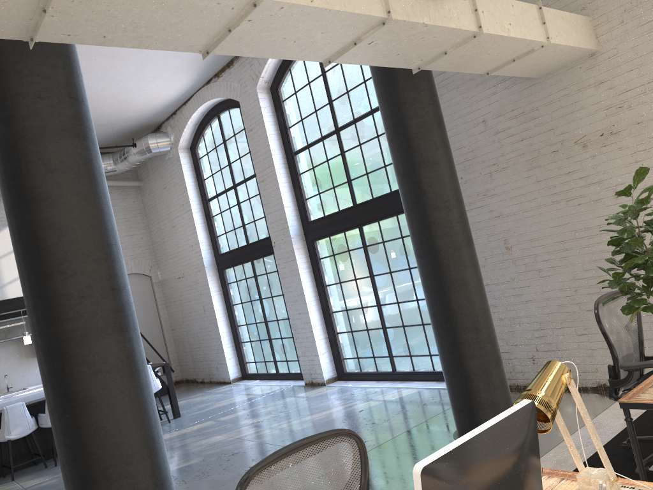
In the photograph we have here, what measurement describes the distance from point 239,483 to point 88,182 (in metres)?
1.84

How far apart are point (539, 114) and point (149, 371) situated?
646cm

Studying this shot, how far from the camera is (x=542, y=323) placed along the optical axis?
18.7 ft

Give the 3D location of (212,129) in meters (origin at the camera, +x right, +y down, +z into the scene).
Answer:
(-2.16, -2.35, 10.67)

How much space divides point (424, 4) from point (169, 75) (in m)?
6.80

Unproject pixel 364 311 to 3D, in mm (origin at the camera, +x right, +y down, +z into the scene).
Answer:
(551, 840, 8205)

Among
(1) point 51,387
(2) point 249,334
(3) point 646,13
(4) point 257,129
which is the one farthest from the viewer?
(2) point 249,334

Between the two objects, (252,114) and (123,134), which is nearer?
(252,114)

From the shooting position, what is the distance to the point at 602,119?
4.95m

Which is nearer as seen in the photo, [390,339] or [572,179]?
[572,179]

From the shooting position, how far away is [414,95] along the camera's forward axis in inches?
190

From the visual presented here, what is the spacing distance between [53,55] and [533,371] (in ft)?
16.8

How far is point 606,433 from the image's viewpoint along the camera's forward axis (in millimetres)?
4289

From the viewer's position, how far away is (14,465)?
7747 mm

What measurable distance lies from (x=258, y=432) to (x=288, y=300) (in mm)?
2697

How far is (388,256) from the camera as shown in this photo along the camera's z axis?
7.66 m

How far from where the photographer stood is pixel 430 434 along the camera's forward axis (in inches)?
206

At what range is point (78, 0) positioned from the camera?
7.66ft

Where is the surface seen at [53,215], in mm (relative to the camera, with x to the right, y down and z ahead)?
(-1379, -194, 2854)

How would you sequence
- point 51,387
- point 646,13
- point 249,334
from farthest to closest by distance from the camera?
point 249,334
point 646,13
point 51,387

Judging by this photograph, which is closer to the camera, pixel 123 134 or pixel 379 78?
pixel 379 78

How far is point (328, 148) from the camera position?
27.1 feet

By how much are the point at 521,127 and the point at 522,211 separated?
0.82 metres
